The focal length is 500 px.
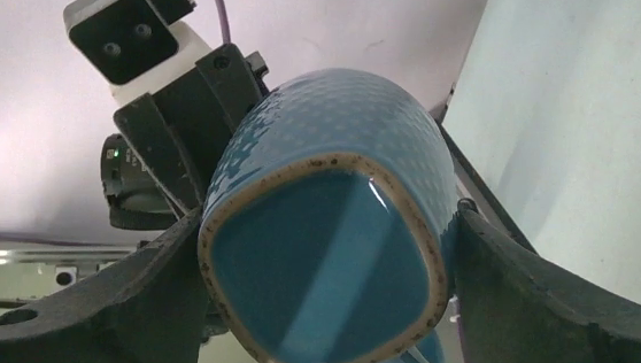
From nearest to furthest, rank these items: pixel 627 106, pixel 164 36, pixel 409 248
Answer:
pixel 409 248, pixel 164 36, pixel 627 106

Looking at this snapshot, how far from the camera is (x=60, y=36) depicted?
669 millimetres

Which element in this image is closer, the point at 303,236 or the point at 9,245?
the point at 303,236

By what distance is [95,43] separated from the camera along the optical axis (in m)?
0.24

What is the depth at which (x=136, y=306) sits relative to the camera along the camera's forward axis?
83 mm

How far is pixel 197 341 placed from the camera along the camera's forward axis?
0.375ft

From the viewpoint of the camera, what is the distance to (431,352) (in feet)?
0.45

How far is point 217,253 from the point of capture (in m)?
0.11

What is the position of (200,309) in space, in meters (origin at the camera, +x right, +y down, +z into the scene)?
(-0.027, 0.029, 0.116)

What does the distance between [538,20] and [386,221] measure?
55.8 centimetres

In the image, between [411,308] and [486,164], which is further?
[486,164]

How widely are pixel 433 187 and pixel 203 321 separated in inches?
2.46

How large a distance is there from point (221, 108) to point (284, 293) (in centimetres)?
14.9

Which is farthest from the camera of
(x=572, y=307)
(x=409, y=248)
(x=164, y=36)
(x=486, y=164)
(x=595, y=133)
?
(x=486, y=164)

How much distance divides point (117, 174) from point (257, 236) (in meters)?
0.24

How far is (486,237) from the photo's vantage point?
0.11 meters

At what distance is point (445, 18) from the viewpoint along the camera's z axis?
0.76 m

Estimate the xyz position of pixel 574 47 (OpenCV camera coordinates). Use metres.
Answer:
(0.271, -0.142, 0.508)

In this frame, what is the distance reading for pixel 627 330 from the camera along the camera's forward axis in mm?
59

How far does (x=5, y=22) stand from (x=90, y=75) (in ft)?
0.39

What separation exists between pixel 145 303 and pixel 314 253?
0.04m

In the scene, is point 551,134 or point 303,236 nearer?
point 303,236

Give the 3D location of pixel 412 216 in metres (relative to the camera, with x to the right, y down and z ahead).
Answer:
(0.019, 0.007, 0.103)
